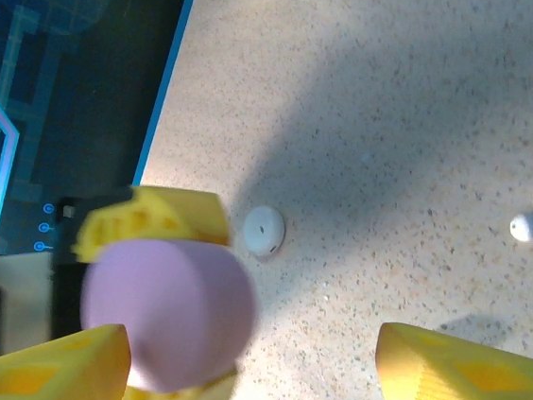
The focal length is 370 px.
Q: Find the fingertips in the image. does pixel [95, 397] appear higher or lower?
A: lower
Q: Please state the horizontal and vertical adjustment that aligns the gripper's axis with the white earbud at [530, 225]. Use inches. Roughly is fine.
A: 6 inches right; 1 inch down
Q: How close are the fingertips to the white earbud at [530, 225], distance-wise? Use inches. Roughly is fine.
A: approximately 7 inches
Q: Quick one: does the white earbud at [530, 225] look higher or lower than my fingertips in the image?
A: higher
